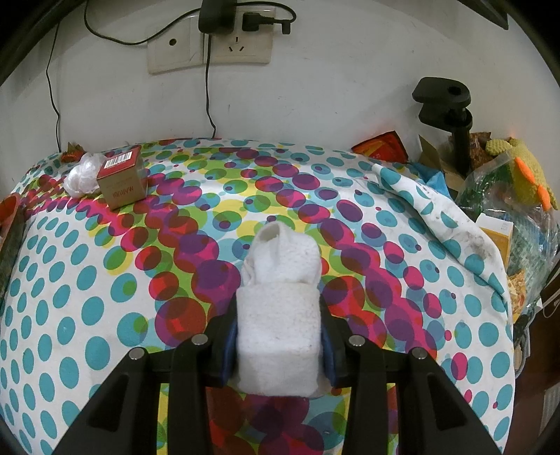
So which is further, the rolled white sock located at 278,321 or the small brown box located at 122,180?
the small brown box

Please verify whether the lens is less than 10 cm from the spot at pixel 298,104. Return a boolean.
false

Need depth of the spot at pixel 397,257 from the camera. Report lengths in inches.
~6.5 in

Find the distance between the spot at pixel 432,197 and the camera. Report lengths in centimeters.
~18.0 cm

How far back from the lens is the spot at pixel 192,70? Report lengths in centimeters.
~20.2 cm

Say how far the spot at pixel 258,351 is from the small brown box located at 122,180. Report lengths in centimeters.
~19.2 cm

